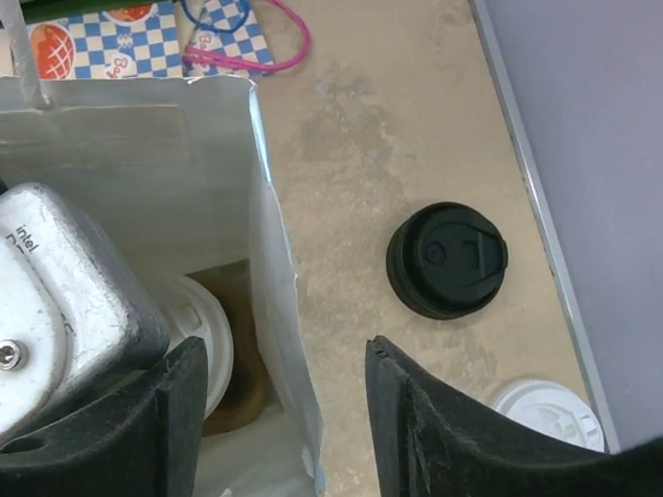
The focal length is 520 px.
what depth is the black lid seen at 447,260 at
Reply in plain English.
Measured from the camera, the black lid seen at 447,260 is 38.6 cm away.
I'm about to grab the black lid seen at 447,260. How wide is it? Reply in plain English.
The real-world width of the black lid seen at 447,260 is close to 9.0 cm.
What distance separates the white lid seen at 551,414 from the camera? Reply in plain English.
Looking through the camera, the white lid seen at 551,414 is about 39.0 cm away.
